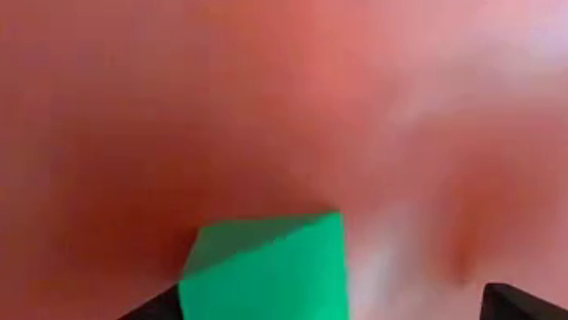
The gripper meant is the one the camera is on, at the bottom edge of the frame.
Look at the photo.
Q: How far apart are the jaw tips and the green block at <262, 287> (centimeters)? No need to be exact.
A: 2cm
